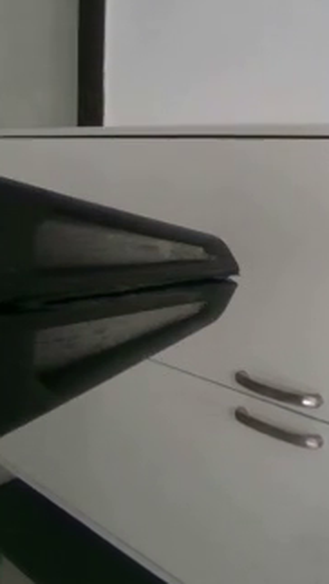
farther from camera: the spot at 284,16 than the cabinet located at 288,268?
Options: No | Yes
Yes
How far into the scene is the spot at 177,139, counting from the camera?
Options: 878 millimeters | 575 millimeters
575 millimeters
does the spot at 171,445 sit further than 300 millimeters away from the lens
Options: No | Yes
Yes
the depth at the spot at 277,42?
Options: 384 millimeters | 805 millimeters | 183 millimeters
805 millimeters
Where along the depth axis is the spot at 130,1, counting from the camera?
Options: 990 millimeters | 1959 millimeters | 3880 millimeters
990 millimeters
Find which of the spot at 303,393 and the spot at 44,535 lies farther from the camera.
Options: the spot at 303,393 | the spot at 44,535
the spot at 44,535
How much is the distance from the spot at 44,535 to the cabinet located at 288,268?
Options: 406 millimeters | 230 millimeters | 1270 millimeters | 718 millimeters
718 millimeters
